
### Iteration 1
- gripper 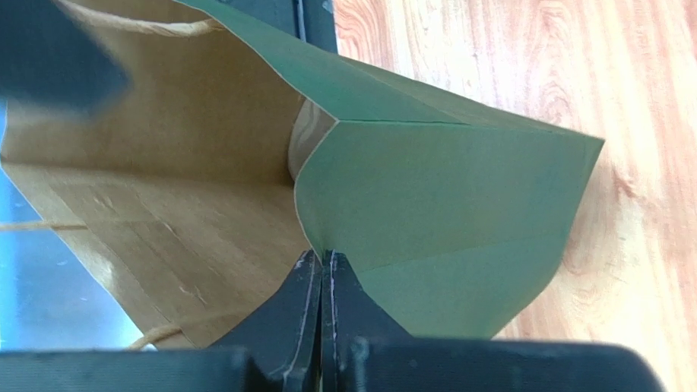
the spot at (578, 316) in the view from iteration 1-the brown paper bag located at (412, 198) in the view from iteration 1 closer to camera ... The brown paper bag located at (412, 198) in the view from iteration 1
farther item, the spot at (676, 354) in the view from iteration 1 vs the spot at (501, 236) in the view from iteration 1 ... The spot at (676, 354) in the view from iteration 1

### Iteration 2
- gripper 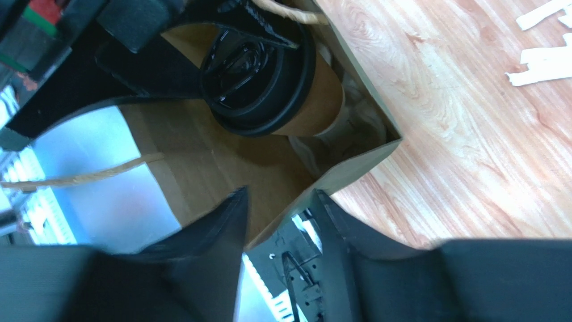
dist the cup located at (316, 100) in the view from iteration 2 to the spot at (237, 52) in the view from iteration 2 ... 6 cm

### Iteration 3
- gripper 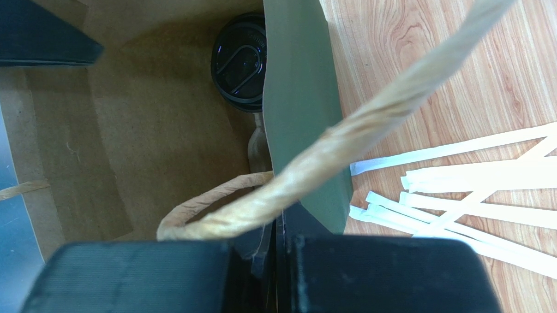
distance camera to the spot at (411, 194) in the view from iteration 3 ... 34 cm

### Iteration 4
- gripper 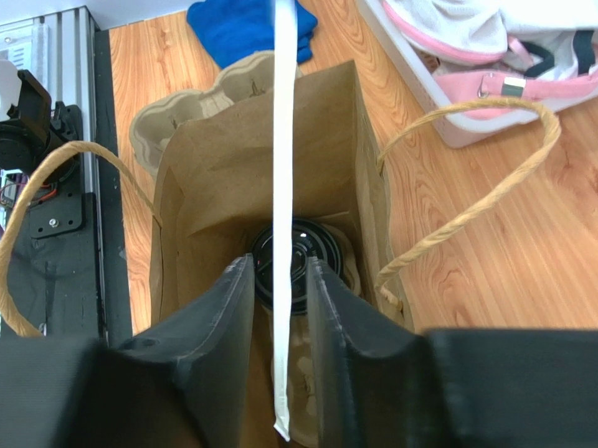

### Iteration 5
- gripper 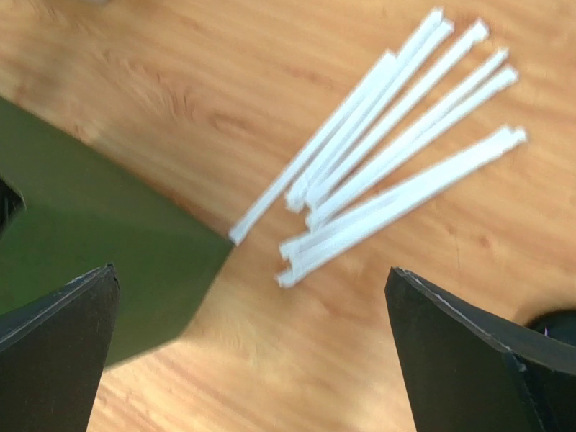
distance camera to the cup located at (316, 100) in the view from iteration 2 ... 20 cm
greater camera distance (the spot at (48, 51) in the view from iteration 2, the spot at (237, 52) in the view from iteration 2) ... The spot at (237, 52) in the view from iteration 2
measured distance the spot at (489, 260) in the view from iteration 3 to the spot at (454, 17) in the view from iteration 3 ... 27 cm
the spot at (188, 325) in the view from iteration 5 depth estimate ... 44 cm
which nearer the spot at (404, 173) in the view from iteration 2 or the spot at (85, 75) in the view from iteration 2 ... The spot at (85, 75) in the view from iteration 2
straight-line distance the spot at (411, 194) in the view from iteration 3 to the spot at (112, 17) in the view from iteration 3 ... 33 cm
